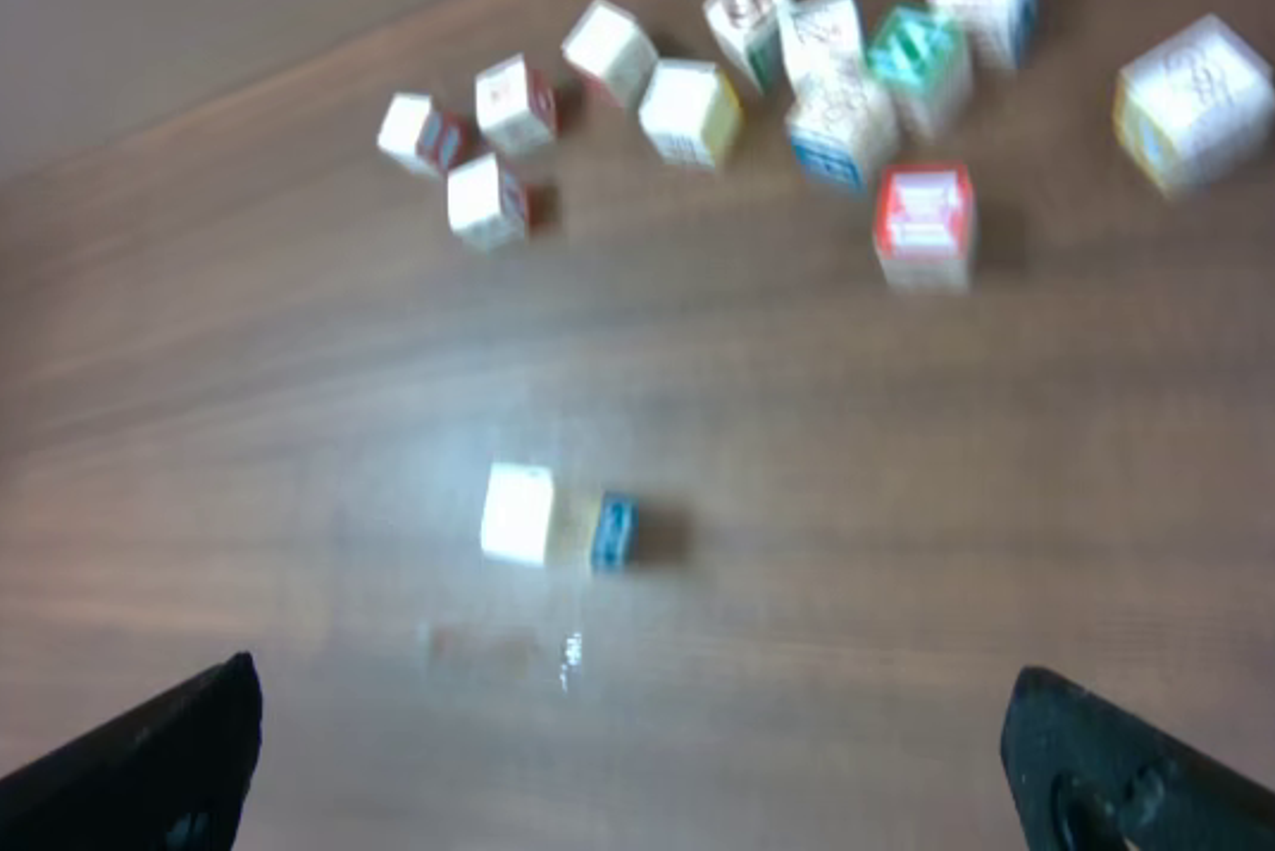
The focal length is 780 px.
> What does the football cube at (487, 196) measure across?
4.0cm
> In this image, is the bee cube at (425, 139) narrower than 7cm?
yes
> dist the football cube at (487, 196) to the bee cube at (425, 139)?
7.0cm
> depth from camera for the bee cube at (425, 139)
42.5cm
